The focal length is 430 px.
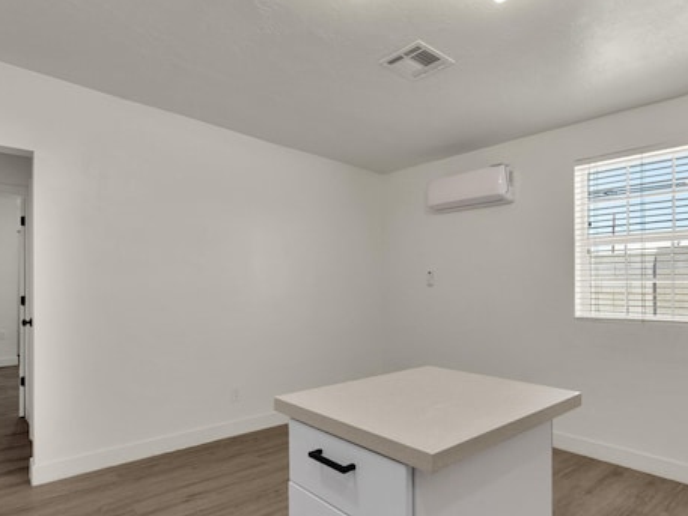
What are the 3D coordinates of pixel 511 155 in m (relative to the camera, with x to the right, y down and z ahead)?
(1.45, -0.87, 3.69)

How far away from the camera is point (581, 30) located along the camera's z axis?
215cm

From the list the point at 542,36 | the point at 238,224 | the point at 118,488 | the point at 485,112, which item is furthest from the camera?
the point at 238,224

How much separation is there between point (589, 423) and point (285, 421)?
2513mm

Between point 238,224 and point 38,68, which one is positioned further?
point 238,224

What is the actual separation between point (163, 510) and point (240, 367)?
54.1 inches

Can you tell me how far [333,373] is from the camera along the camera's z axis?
4.30m

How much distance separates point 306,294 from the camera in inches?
163

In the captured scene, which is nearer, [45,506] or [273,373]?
[45,506]

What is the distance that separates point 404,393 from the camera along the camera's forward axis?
132 cm

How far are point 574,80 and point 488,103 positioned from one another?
0.55m

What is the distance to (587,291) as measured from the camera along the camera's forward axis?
3.19 metres

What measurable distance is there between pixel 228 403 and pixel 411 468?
2.98 meters

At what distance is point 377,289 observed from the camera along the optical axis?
15.7ft

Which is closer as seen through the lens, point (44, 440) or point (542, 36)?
point (542, 36)

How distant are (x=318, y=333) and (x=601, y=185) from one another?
9.01 ft

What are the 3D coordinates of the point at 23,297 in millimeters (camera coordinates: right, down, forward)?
(-3097, 395, 4314)

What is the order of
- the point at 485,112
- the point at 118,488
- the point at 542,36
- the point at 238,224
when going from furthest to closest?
1. the point at 238,224
2. the point at 485,112
3. the point at 118,488
4. the point at 542,36

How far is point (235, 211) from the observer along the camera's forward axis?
12.2 ft

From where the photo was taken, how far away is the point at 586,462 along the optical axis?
292cm

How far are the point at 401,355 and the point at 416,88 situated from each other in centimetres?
277

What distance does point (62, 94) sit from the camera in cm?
293

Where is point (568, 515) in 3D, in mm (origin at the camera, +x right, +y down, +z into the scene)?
(1237, 1420, 2217)
